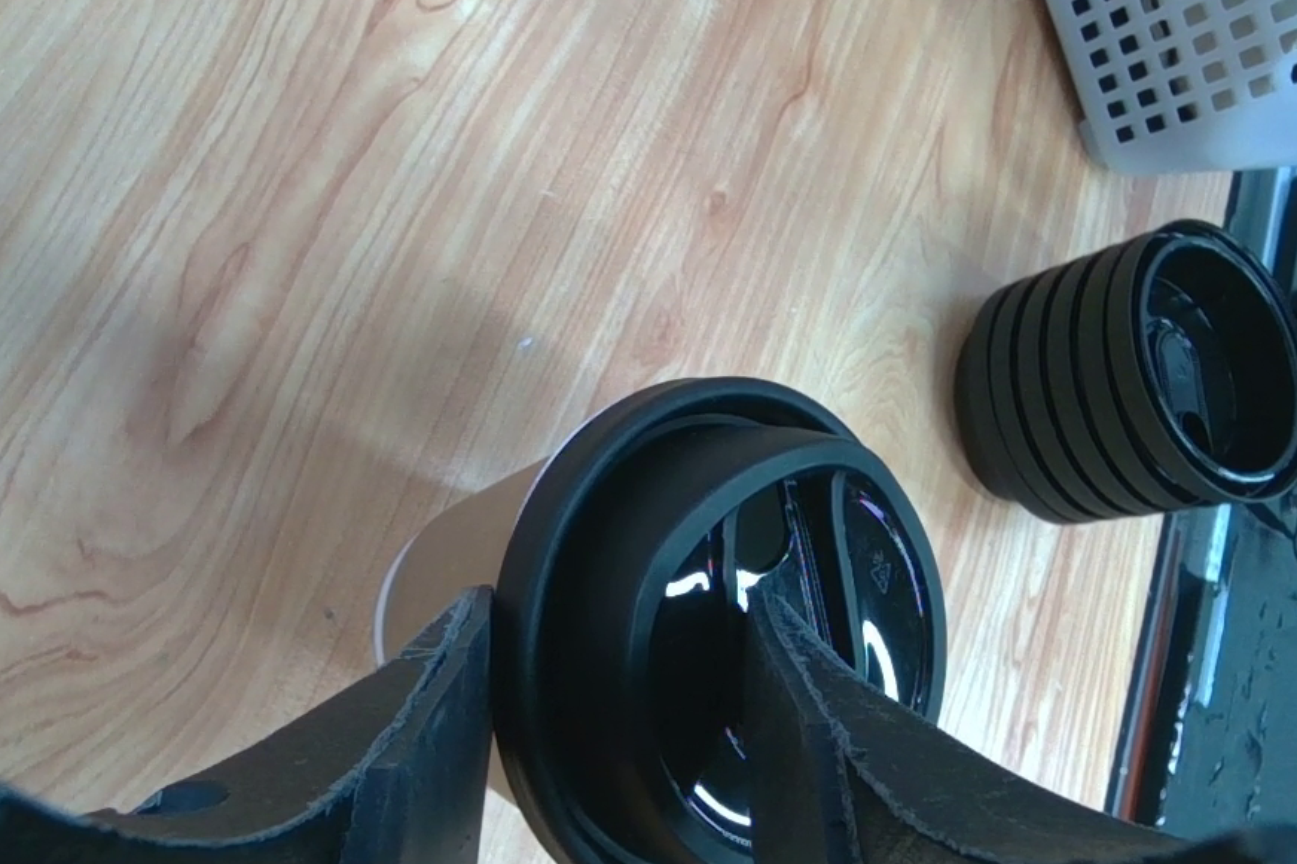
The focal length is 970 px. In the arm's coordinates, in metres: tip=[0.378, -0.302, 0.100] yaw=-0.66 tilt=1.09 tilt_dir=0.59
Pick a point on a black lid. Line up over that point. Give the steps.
Black lid: pixel (711, 504)
Spot straight below the gripper: (618, 624)
Offset right in the image ≈ 0.002 m
Offset up in the image ≈ 0.017 m
Image right, in the arm's axes = (cos(yaw), sin(yaw)) = (cos(-0.66), sin(-0.66)) = (0.790, -0.613)
Image up, in the arm's axes = (-sin(yaw), cos(yaw)) = (0.613, 0.790)
Move = offset right × image right + offset up × image up = 0.002 × (0.790, -0.613) + 0.017 × (0.613, 0.790) = (0.012, 0.012) m
Target = tip + move = (0.378, -0.302) + (0.012, 0.012) = (0.390, -0.290) m
Distance to move = √(0.012² + 0.012²) = 0.017 m
Lined up before the move (within 0.02 m)? 0.017 < 0.02, so yes
